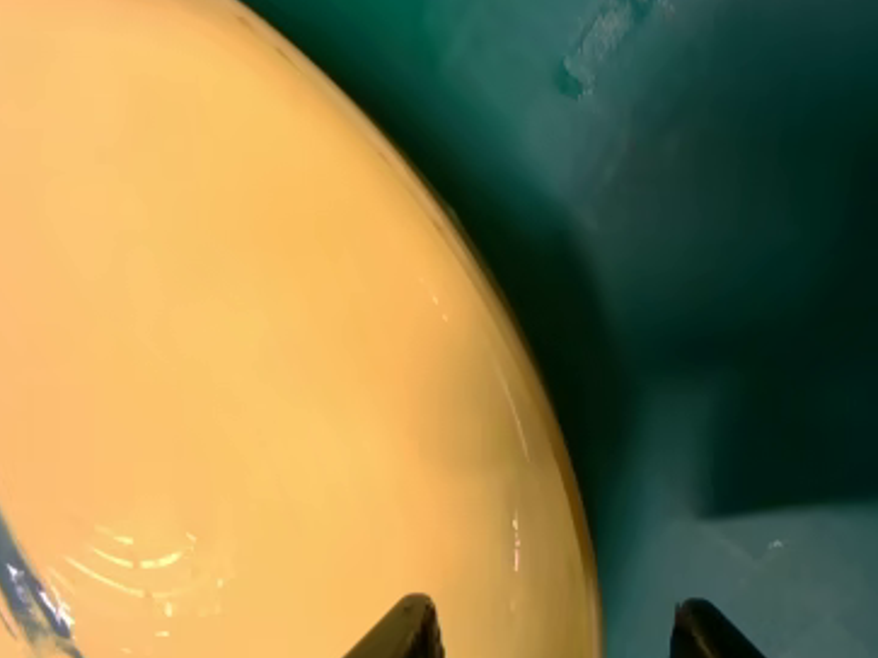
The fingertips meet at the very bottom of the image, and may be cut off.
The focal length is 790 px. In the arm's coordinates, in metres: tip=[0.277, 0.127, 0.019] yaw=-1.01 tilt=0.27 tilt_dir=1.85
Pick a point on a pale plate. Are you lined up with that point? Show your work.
Pale plate: at (168, 424)
Spot straight below the gripper: (589, 541)
Gap right in the image ≈ -0.070 m
Gap up in the image ≈ 0.010 m
Image right, in the arm's axes = (cos(yaw), sin(yaw)) = (cos(-1.01), sin(-1.01)) = (0.532, -0.847)
Image up, in the arm's axes = (-sin(yaw), cos(yaw)) = (0.847, 0.532)
Move = gap right * image right + gap up * image up = -0.070 * (0.532, -0.847) + 0.010 * (0.847, 0.532) = (-0.029, 0.065) m
Target = tip + move = (0.277, 0.127) + (-0.029, 0.065) = (0.248, 0.192) m
Distance to move = sqrt((-0.029)^2 + 0.065^2) = 0.071 m
Lined up (within 0.02 m)? 0.071 >= 0.02, so no
